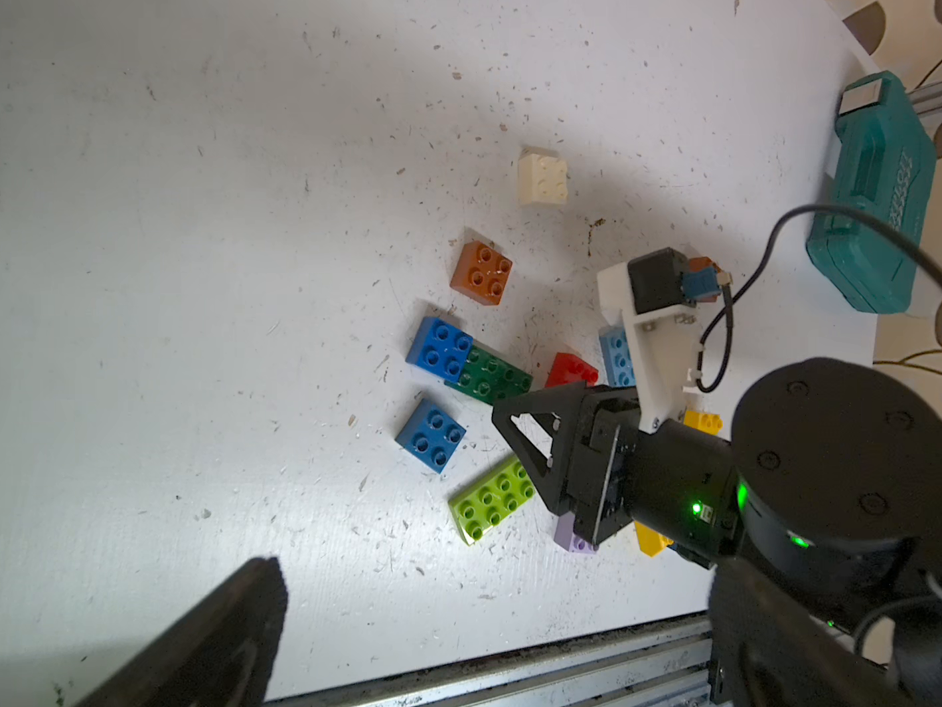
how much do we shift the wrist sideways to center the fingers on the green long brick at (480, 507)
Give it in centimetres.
Approximately 1.2 cm left.
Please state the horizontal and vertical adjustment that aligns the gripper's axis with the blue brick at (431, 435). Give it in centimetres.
It's 4.3 cm left and 9.9 cm down in the gripper's frame.
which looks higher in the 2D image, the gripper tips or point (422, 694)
The gripper tips are higher in the 2D image.
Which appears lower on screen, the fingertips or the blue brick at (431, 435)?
The fingertips are lower in the frame.
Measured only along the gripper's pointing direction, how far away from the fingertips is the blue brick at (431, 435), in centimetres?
Estimated 16.7 cm.
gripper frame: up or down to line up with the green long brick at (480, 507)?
Move the gripper down.
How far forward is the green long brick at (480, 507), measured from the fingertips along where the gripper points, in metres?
0.165 m along the approach axis.
